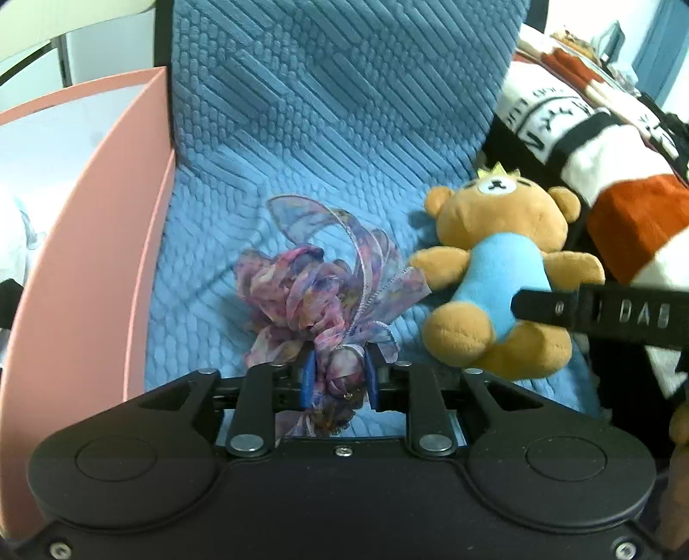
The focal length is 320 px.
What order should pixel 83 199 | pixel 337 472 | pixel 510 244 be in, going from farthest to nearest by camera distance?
pixel 510 244
pixel 83 199
pixel 337 472

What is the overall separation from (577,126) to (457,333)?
0.942 ft

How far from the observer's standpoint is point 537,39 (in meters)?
0.362

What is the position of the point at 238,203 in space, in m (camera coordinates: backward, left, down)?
(-0.283, 0.096, -0.062)

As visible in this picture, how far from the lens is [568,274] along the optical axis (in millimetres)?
178

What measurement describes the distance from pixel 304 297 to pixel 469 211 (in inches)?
6.53

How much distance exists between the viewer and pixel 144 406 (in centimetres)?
6.9

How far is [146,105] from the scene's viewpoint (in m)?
0.181

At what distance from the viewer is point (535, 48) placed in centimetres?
35.6

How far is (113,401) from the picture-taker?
0.372ft

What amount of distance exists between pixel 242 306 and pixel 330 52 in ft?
0.797

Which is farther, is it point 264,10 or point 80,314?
point 264,10

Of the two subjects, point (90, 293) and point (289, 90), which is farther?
point (289, 90)

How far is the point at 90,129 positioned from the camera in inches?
8.96

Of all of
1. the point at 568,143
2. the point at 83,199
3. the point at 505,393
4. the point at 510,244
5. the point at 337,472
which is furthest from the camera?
the point at 568,143

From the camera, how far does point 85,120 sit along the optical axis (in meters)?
0.218

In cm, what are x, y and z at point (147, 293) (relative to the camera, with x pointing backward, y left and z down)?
(-18.5, 12.8, 1.5)

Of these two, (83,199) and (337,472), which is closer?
(337,472)

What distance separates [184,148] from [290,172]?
0.369ft

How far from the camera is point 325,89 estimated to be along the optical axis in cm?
28.8

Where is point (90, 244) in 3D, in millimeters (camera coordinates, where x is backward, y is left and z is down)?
(-110, 112, -12)

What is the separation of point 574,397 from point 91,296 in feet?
1.150

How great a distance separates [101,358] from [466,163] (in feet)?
1.326
